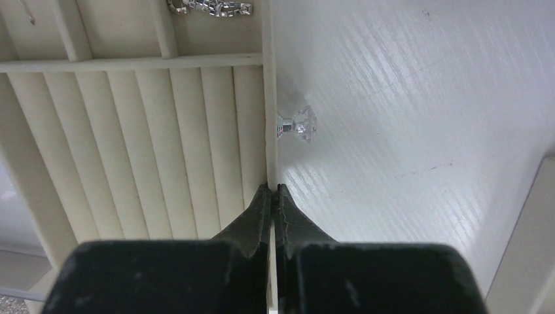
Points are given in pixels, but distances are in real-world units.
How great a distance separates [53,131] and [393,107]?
0.179 meters

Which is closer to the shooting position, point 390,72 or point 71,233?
point 390,72

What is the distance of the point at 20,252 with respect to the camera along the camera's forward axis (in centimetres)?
21.5

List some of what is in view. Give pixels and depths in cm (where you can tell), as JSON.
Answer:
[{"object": "chain", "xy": [209, 7]}, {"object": "desk", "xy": [405, 131], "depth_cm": 14.8}, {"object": "ridged ring tray", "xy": [131, 157]}, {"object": "crystal stud", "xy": [299, 124], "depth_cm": 15.1}]

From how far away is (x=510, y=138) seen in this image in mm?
145

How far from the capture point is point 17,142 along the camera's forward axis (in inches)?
5.74

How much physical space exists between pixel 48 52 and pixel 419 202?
214mm

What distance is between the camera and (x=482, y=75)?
13.3cm

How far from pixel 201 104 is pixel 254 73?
0.030 m

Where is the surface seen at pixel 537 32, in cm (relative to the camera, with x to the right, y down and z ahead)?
(11.5, -5.5, 12.4)

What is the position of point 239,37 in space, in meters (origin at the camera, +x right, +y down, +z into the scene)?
(-0.017, -0.056, 0.130)

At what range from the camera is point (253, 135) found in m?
0.142

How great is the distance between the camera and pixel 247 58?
0.125 meters

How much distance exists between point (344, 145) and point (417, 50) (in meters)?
0.057

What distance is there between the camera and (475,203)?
0.162 m

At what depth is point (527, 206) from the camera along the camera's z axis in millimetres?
158

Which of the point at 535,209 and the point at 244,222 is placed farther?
the point at 535,209

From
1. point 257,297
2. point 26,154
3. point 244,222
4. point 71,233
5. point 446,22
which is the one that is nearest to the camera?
point 257,297
